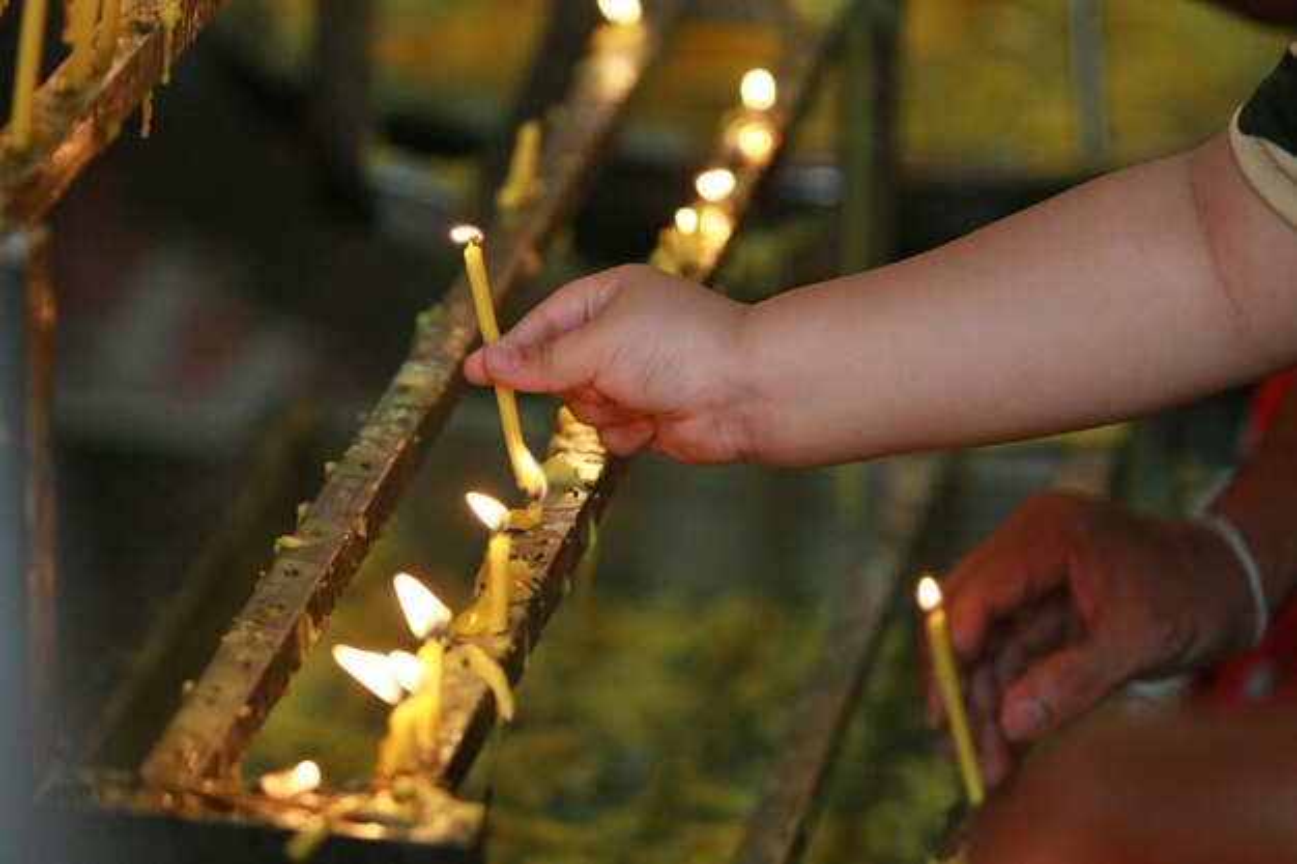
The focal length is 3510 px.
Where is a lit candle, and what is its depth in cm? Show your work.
Pixel: (492, 338)
Opposite edges: (465, 226), (525, 487)
Size in pixels = √((525 - 465)² + (487 - 226)²) = 268 px
Physical size ≈ 11.0 cm
Depth = focal length × physical size / size in pixels = 3510 × 11.0 / 268 = 144.1 cm
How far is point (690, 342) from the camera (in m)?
1.468
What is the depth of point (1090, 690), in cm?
164.6
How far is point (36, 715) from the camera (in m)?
1.308
